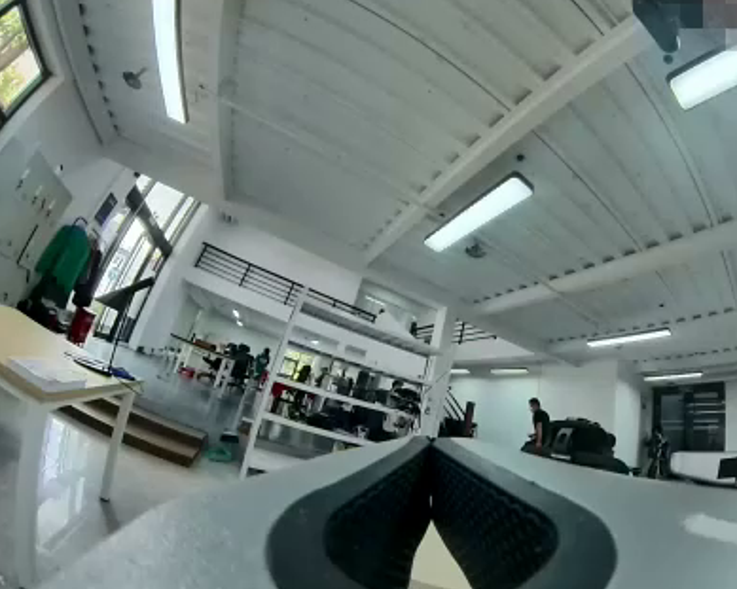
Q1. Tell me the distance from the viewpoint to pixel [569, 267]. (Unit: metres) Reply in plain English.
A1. Somewhere near 2.60 m.

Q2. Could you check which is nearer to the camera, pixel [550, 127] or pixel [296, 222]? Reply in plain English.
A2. Should be pixel [550, 127].

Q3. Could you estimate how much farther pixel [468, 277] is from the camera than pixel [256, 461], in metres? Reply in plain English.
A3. 1.08 m behind.

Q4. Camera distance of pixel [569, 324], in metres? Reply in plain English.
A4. It's roughly 3.72 m from the lens.

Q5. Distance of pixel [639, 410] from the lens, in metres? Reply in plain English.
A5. The camera is 3.40 m from pixel [639, 410].

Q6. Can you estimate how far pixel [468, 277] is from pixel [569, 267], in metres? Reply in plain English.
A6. Estimated: 1.27 m.

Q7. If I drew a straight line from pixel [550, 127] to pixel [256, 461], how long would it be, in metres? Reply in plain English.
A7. About 3.58 m, straight-line.

